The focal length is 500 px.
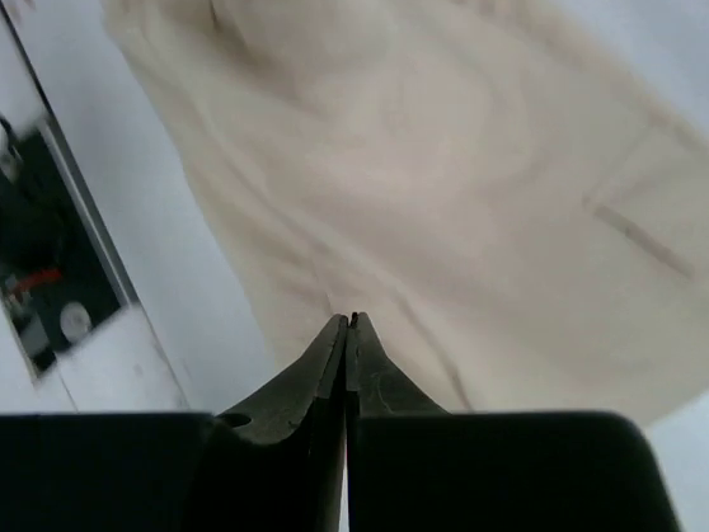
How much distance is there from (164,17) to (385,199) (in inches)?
10.11

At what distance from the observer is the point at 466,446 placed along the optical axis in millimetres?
32

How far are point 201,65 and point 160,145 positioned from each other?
73 millimetres

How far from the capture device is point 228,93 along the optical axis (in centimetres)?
37.6

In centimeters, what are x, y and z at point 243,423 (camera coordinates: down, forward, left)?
(2.3, 7.2, 1.6)

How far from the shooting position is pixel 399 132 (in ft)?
1.070

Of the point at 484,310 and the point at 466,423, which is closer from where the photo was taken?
the point at 466,423

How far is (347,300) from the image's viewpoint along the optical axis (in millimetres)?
334

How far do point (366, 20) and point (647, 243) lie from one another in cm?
22.9

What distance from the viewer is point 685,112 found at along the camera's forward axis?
0.911ft

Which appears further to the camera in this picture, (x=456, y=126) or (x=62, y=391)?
(x=62, y=391)

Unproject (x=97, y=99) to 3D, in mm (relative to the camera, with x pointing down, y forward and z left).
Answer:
(-147, 443, 226)

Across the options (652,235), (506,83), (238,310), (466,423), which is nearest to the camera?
(466,423)

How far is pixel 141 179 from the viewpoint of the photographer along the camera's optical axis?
416 millimetres

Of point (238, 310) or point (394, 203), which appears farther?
point (238, 310)

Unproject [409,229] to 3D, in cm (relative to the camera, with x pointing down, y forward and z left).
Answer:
(-2.3, 31.9, -3.5)

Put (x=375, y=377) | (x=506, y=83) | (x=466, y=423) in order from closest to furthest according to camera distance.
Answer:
1. (x=466, y=423)
2. (x=375, y=377)
3. (x=506, y=83)

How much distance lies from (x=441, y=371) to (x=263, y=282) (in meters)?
0.144

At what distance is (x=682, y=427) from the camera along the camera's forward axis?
265mm

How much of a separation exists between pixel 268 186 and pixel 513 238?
179mm

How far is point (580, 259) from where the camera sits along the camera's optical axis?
10.68 inches

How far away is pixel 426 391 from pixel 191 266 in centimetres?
20.5

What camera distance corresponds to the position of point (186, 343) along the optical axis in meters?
0.385
